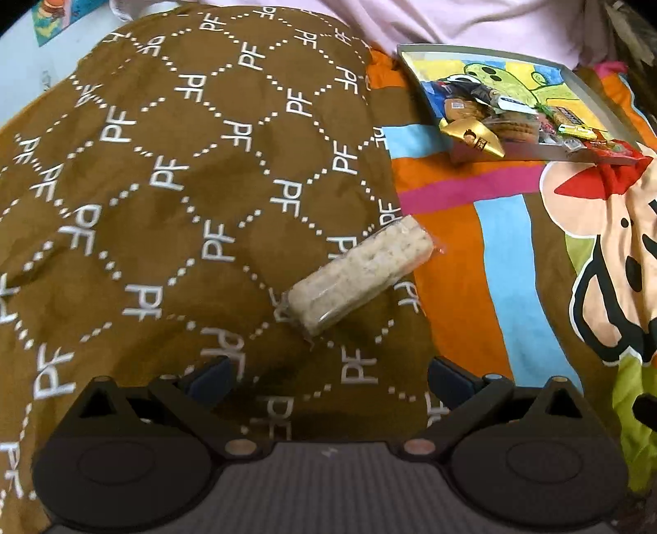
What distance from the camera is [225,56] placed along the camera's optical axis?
0.723 feet

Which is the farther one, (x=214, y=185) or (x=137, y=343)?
(x=214, y=185)

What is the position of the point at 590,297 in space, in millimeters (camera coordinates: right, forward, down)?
(276, 236, 13)

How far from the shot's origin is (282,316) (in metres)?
0.21

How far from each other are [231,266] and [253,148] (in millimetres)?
105

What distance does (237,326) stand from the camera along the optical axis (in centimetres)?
18.8

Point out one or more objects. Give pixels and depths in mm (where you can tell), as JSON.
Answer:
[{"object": "bright cartoon bedsheet", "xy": [492, 246], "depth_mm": 256}, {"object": "shallow grey tray", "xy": [594, 102]}, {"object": "brown patterned pillow", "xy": [172, 172], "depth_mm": 189}, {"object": "red wrapper", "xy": [616, 154]}, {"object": "gold packet", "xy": [472, 137], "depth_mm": 237}]

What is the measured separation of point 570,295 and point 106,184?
41.7 cm

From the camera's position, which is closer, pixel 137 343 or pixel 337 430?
pixel 137 343

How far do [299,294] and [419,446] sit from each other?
155mm

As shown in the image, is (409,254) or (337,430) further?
(409,254)

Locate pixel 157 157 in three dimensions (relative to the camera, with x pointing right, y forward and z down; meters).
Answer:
(-0.128, 0.185, -0.095)

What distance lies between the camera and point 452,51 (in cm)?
35.8

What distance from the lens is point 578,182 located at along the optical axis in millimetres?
267

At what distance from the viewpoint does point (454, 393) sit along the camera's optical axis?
10.5 centimetres

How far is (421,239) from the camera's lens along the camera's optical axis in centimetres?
23.8

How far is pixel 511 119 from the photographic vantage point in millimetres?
223

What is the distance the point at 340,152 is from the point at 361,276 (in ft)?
0.45
